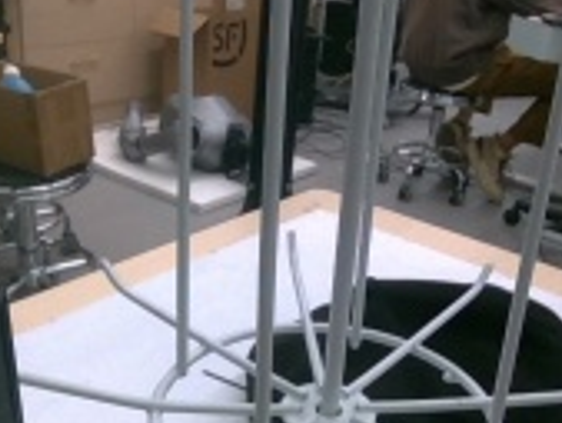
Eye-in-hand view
What's the depth of the seated person at (483,1) in this frame (feet)? Format: JSON
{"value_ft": 8.2}
Not the pixel distance, the real one: how far is point (128,208) from the seated person at (483,1) (feet)? Format: JSON
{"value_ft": 4.6}
Which is nearer to the camera, would you say: point (404,311) or point (114,71)? Format: JSON
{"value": "point (404,311)"}
How much more remote from the camera is point (520,161) than point (128,208) (feet)? Format: JSON
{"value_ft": 1.6}
Determine whether point (58,174) is positioned at a distance of less than 8 ft from the camera. Format: JSON
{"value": true}
whether point (104,234) is farther from the viewer than point (138,151)
Format: JSON
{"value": false}
In three-dimensional space, how far apart are point (58,174) and point (520,161) (feet)? Format: JSON
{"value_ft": 6.8}
how far away is point (114,71) from point (138,151)
In feet, please. Format: JSON
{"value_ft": 1.8}
